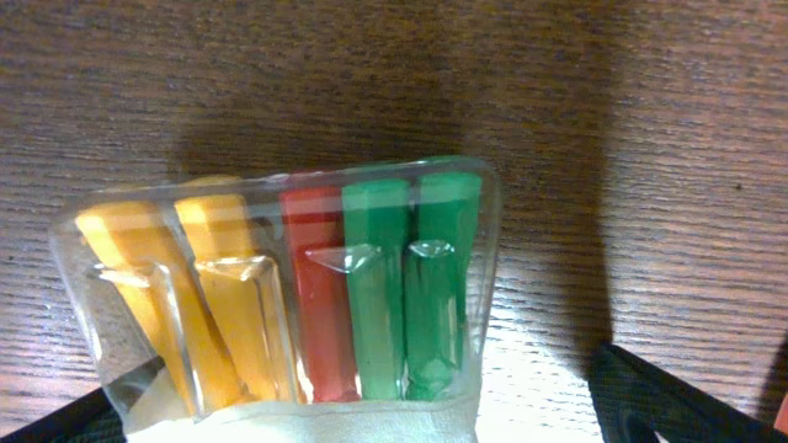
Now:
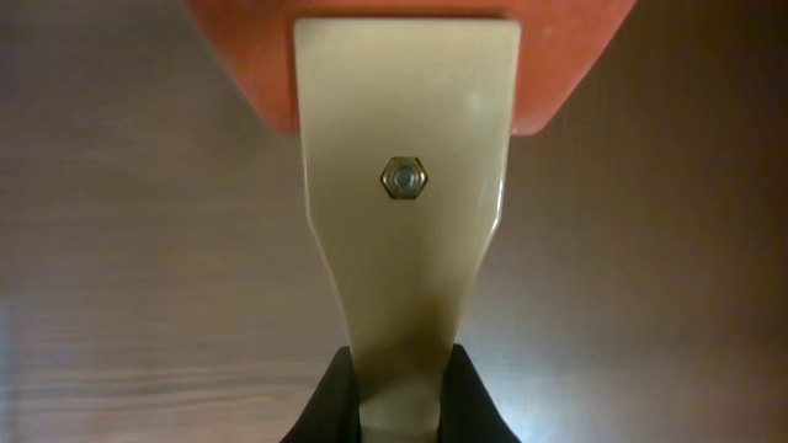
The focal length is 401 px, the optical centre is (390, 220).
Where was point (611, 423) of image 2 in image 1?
out of view
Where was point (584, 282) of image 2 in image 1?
out of view
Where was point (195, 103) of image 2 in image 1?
out of view
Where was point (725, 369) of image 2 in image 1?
out of view
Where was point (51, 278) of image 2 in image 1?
out of view
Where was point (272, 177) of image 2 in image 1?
out of view
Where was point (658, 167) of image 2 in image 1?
out of view
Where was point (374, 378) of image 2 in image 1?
on the gripper
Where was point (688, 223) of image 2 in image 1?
out of view
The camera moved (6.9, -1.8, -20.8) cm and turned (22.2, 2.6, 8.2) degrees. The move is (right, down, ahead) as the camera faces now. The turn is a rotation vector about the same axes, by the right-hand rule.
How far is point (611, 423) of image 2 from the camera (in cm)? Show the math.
Same point in image 1: out of view, so can't triangulate
Depth ≈ 30.3 cm
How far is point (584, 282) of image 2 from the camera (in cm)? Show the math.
Same point in image 1: out of view, so can't triangulate
Depth ≈ 30.4 cm
